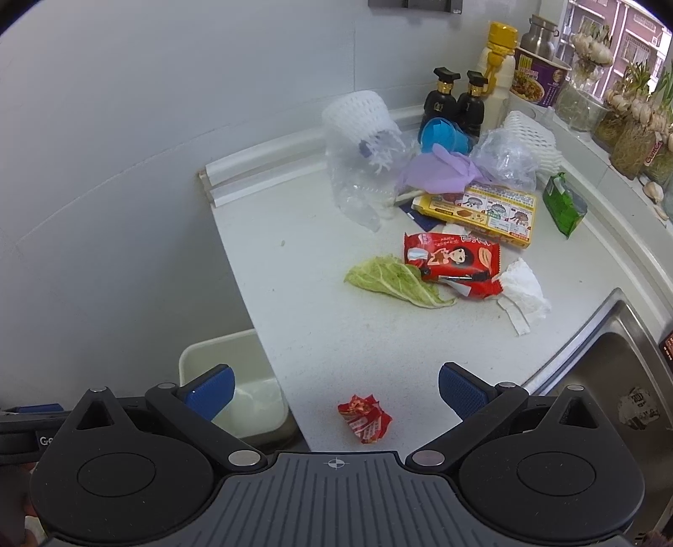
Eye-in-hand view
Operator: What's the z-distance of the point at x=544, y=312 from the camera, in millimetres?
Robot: I'd say 306 mm.
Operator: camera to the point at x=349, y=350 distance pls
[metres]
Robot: Its depth is about 0.314 m.
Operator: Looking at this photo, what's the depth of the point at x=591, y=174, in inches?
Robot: The point at x=591, y=174 sits about 15.1 in away.
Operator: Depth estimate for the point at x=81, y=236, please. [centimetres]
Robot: Close to 34.5 cm.
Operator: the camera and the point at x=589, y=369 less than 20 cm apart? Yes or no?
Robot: no
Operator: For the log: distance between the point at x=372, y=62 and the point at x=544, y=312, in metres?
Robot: 0.416 m
